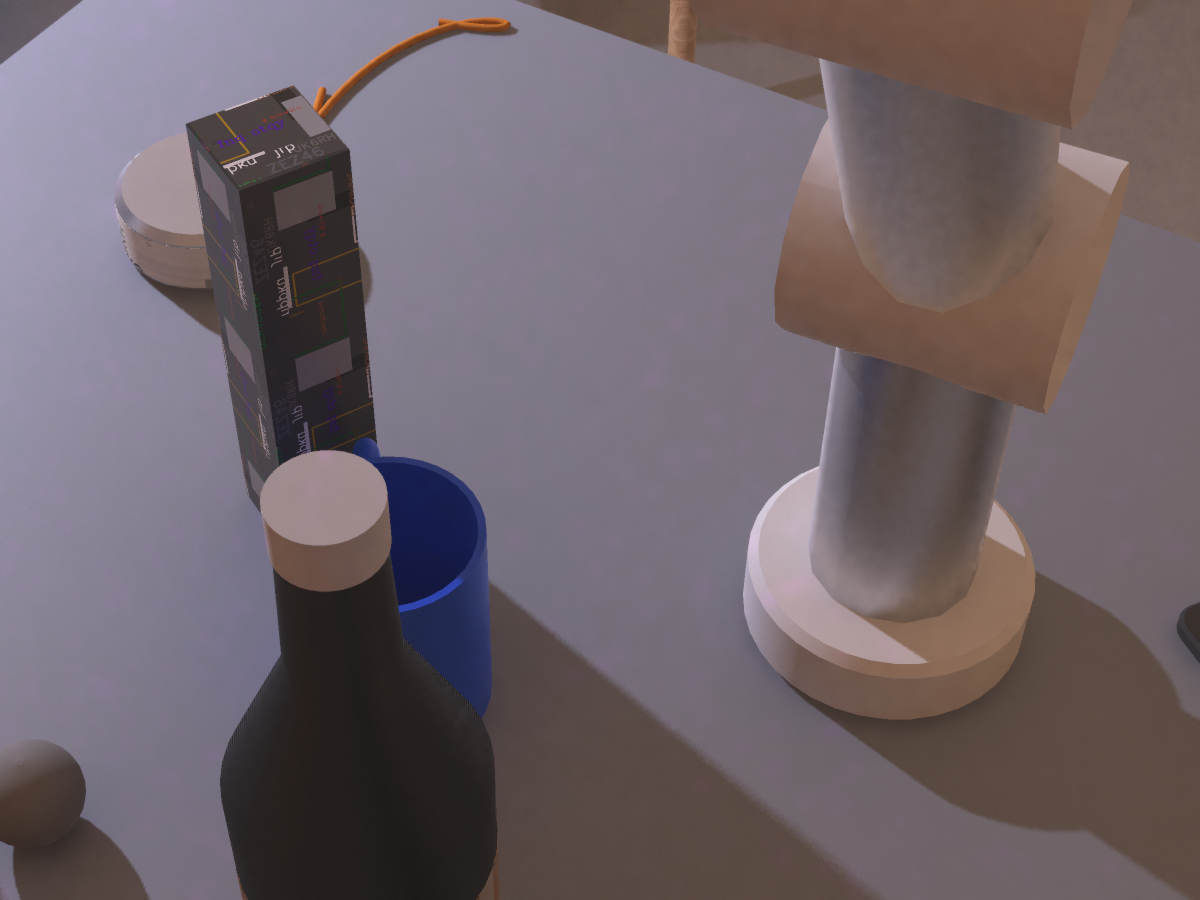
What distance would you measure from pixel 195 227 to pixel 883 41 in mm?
534

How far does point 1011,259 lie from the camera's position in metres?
0.634

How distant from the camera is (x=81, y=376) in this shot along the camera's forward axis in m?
0.928

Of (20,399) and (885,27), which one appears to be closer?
(885,27)

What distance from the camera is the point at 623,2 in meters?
2.293

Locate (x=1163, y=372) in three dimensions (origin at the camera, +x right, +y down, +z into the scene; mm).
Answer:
(260, -36, 942)

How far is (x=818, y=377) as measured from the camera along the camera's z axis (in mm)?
936

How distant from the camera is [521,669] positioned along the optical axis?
821mm

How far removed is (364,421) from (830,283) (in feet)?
0.762

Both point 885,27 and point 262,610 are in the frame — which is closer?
point 885,27

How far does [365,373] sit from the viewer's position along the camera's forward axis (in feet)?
2.644

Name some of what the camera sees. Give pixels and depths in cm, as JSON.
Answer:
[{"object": "bottle", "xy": [352, 719], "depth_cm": 52.0}]

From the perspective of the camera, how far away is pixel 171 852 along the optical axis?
76.1 centimetres

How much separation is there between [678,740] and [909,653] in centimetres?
9.6

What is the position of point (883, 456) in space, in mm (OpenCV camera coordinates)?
(102, 2, 733)

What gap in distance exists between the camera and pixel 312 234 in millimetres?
741

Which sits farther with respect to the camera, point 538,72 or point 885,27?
point 538,72

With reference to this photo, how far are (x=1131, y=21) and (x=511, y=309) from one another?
152.5 cm
